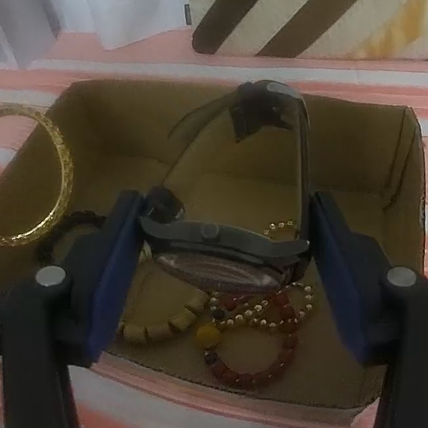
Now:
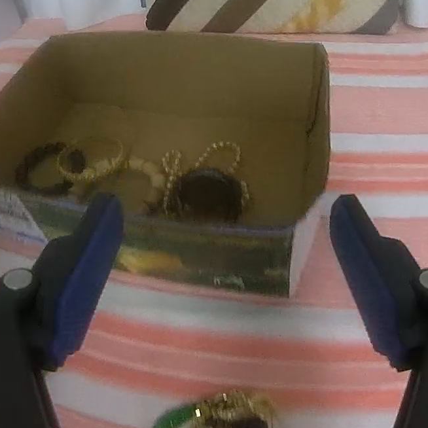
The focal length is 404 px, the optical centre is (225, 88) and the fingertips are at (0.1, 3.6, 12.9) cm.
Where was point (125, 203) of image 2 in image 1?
[161, 308]
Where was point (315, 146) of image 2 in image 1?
[396, 228]
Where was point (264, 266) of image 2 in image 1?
[323, 396]
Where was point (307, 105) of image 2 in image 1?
[388, 175]
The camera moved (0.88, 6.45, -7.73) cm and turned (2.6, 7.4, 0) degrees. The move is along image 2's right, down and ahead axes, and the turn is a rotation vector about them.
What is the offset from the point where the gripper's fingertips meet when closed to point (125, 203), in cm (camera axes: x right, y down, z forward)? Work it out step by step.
Match in image 1: (161, 308)
Lens distortion: too large to triangulate
Estimated depth ≈ 32.1 cm
Right of the camera ≈ -8.3 cm
Down from the camera ≈ 9.6 cm
Offset = (right, down, depth) - fingertips = (-8.3, 9.6, 32.1) - (0.1, 3.6, 12.9) = (-8.4, 6.0, 19.2) cm
Between the fingers? no
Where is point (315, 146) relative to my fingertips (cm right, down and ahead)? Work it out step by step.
Match in image 1: (396, 228)
Lens distortion: too large to triangulate
Estimated depth ≈ 31.2 cm
Right of the camera ≈ 7.1 cm
Down from the camera ≈ 4.5 cm
Offset = (right, down, depth) - fingertips = (7.1, 4.5, 31.2) - (0.1, 3.6, 12.9) = (7.0, 0.9, 18.3) cm
Between the fingers? no
